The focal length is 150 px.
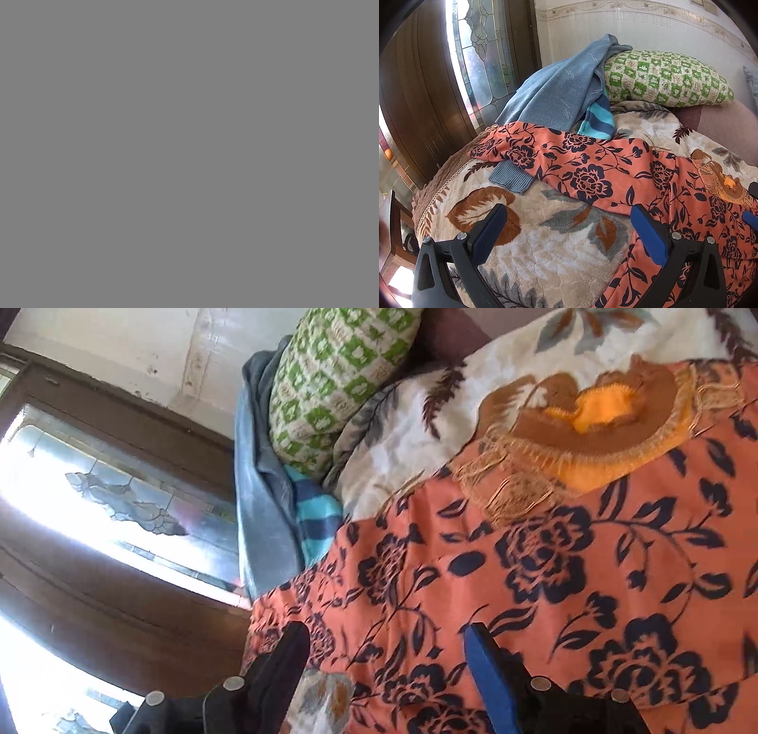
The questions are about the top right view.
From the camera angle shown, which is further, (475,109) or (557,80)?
(475,109)

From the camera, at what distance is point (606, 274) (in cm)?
12.6

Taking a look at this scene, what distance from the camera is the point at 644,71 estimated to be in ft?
1.079

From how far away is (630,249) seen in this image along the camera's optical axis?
146mm

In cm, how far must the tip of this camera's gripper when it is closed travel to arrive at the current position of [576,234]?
7.9

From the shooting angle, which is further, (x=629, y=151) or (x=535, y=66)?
(x=535, y=66)

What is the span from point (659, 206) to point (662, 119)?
11.97 inches

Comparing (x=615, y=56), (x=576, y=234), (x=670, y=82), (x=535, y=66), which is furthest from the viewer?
(x=535, y=66)

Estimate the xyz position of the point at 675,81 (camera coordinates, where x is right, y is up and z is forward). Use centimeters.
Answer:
(31.7, 23.8, 28.6)

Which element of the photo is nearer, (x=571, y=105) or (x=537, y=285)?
(x=537, y=285)

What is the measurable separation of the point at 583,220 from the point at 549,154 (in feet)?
0.465

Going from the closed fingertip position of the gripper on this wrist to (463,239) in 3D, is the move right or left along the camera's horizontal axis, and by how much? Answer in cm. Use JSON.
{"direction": "left", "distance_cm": 5.9}

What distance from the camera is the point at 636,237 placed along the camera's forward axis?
15.6cm

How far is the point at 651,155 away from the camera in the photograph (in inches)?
10.21

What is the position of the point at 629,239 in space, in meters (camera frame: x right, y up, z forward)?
(0.084, -0.105, 0.167)

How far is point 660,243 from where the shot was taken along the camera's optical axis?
6.1 cm

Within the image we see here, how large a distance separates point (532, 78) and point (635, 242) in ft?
1.742

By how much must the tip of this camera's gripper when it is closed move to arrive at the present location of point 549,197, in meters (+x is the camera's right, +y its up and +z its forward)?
(-0.029, -0.020, 0.097)

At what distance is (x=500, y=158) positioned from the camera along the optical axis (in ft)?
0.932

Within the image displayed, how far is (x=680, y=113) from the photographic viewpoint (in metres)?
0.393

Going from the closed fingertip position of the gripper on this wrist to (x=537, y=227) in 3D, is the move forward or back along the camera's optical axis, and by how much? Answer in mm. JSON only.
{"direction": "forward", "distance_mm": 57}

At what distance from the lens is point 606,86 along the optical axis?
1.200 ft

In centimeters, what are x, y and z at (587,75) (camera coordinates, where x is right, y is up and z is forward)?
(5.2, 23.1, 33.5)

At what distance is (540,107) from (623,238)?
1.106 feet

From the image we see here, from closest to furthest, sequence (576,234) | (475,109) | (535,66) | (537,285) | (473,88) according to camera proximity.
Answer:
(537,285)
(576,234)
(473,88)
(475,109)
(535,66)

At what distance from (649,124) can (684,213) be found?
27.5 centimetres

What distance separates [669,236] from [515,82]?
0.970m
